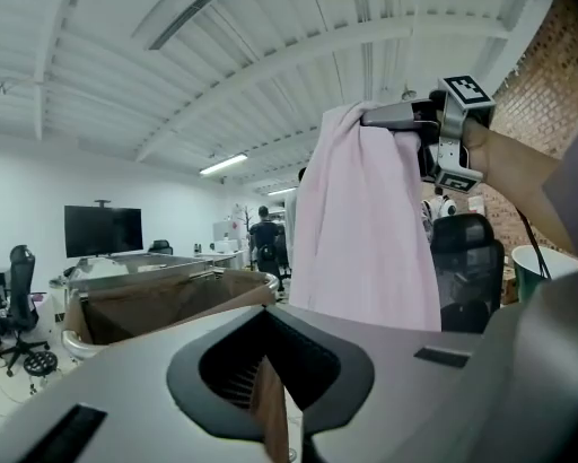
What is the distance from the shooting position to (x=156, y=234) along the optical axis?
2.795 meters

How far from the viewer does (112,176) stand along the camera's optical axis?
192.7cm

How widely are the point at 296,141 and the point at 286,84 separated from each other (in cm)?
132.7

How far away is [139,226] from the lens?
217.6 centimetres

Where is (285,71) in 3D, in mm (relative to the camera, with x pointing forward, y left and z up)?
(1458, -15, 1797)

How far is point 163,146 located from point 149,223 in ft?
5.000

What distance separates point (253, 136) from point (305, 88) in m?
1.336

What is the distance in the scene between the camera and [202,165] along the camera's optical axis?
11.784 feet

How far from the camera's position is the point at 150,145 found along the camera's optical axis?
6.651 ft

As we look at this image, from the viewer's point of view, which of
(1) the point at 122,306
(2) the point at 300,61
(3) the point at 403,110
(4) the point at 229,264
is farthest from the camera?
(4) the point at 229,264

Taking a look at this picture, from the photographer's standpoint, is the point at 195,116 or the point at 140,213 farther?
the point at 140,213

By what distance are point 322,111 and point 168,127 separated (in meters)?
2.359

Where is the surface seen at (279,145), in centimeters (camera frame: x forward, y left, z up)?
(308.5, 15.9, 169.7)

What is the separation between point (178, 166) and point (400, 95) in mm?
4534

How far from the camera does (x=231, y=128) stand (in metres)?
2.401

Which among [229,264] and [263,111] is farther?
[229,264]

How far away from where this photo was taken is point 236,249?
11.935ft

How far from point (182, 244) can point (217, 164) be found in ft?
6.497

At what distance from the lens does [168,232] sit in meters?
3.060

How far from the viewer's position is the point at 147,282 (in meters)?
0.352

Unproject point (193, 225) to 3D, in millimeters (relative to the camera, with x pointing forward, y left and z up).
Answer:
(3686, 2284, 125)

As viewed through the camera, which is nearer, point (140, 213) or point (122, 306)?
point (122, 306)

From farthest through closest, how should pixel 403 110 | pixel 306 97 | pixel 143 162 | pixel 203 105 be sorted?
pixel 143 162, pixel 306 97, pixel 203 105, pixel 403 110
